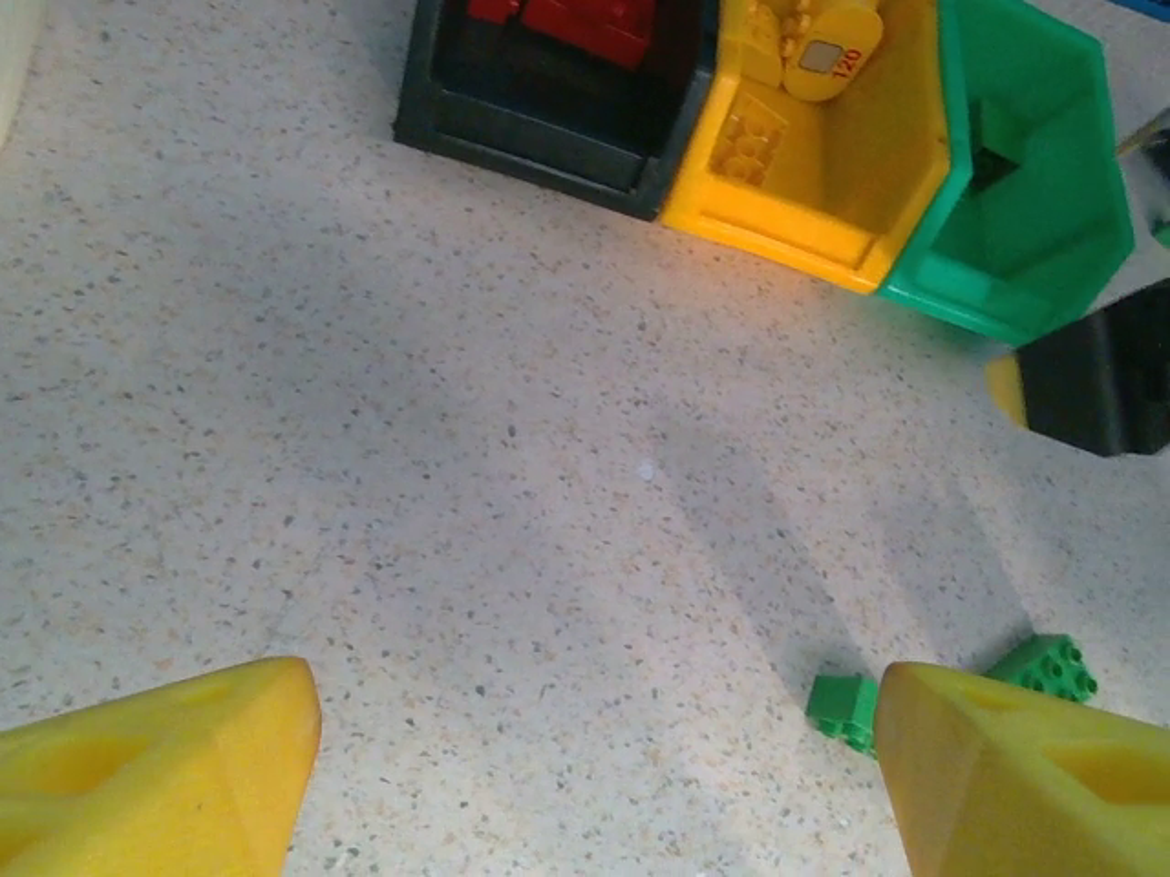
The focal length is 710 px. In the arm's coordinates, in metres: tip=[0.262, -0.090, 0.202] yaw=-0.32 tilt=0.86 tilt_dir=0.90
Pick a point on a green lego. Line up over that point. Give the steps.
Green lego: pixel (841, 706)
Where the gripper would land: (408, 678)
Error right in the picture ≈ 0.176 m
Error up in the picture ≈ -0.011 m
Picture right, in the arm's axes = (cos(yaw), sin(yaw)) = (cos(-0.32), sin(-0.32)) = (0.949, -0.315)
Picture up, in the arm's axes = (-sin(yaw), cos(yaw)) = (0.315, 0.949)
Move = error right × picture right + error up × picture up = 0.176 × (0.949, -0.315) + (-0.011) × (0.315, 0.949) = (0.164, -0.066) m
Target = tip + move = (0.262, -0.090) + (0.164, -0.066) = (0.426, -0.156) m
Length of the move = √(0.164² + (-0.066)²) = 0.177 m
Already lined up (within 0.02 m)? 0.177 ≥ 0.02, so no
